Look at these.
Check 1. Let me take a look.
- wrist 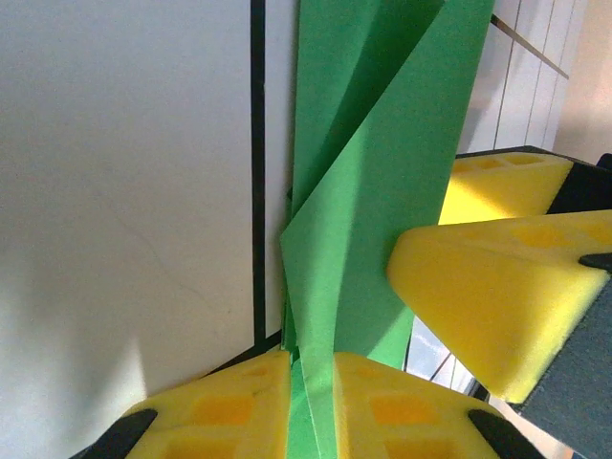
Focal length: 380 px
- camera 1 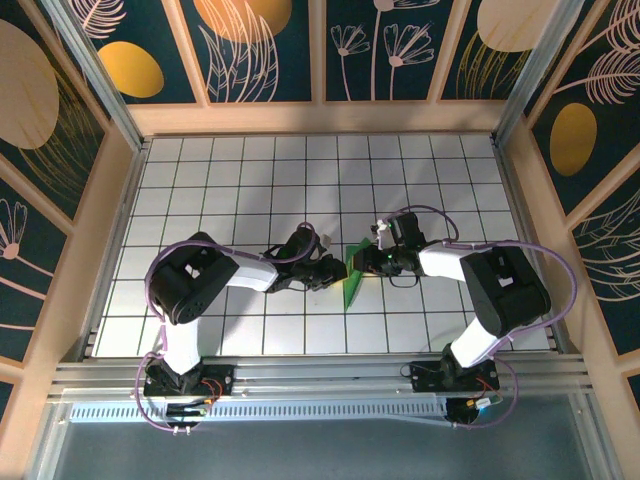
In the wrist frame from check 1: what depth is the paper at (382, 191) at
9 cm
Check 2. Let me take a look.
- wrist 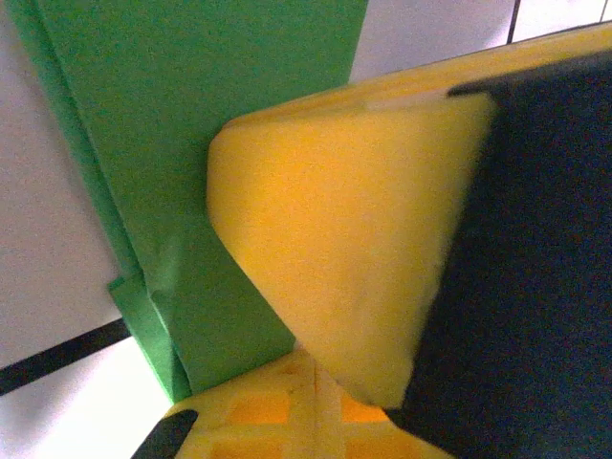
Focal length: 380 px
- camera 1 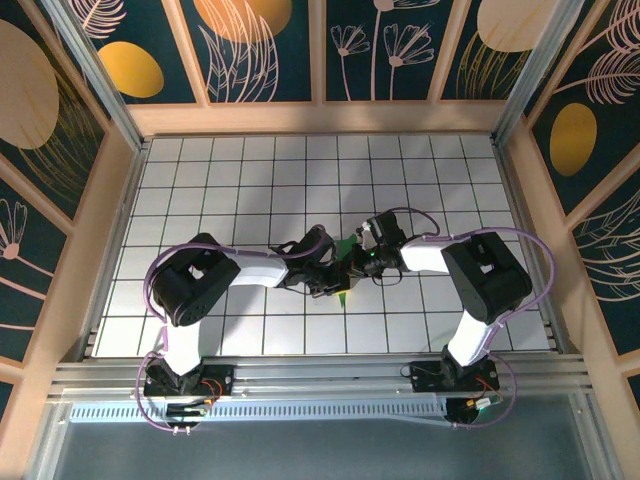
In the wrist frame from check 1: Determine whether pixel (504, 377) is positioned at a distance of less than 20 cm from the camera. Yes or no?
Yes
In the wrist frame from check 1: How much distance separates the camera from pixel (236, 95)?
7 cm
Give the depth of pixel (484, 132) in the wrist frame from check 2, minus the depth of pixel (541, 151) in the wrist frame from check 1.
-10 cm
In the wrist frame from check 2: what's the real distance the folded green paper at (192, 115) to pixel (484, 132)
4 cm
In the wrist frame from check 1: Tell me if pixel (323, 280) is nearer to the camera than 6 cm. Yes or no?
No
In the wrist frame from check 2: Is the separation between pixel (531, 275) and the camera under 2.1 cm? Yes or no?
No
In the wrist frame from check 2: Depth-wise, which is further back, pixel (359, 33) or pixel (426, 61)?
Pixel (426, 61)
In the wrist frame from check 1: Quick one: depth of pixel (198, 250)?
7 cm
